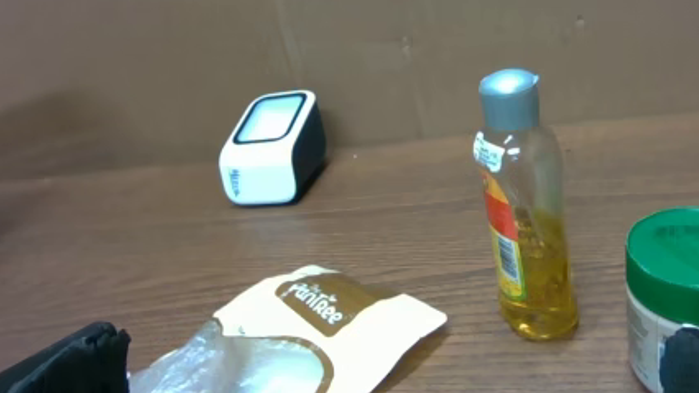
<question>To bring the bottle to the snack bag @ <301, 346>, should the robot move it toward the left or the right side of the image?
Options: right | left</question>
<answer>left</answer>
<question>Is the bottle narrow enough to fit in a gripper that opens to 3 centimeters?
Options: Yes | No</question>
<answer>No</answer>
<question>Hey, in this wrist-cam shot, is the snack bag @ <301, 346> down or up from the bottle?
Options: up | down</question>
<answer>down</answer>
